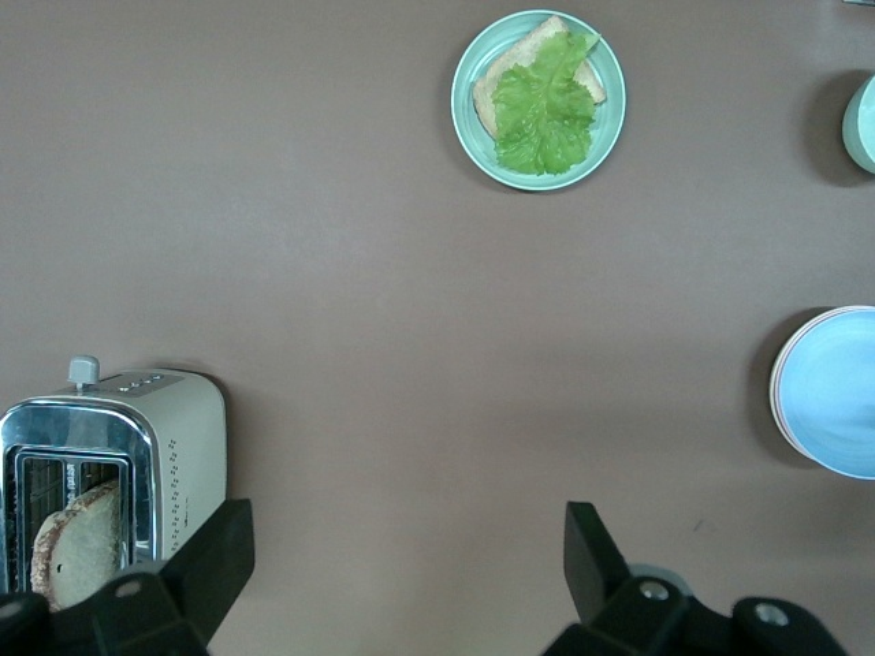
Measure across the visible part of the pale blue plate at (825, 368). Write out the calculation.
Actual size: about 18.2 cm
Opposite edges: (823, 315), (823, 465)
Apparent size = 465 - 315 = 150 px
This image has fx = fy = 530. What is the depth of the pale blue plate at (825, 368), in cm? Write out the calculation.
Depth = focal length * actual size / apparent size = 530 * 18.2 / 150 = 64.3 cm
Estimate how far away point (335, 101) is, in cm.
62.0
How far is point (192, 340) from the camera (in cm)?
64.5
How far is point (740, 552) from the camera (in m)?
0.676
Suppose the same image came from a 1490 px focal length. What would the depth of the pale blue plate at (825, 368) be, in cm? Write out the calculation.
Depth = focal length * actual size / apparent size = 1490 * 18.2 / 150 = 180.8 cm
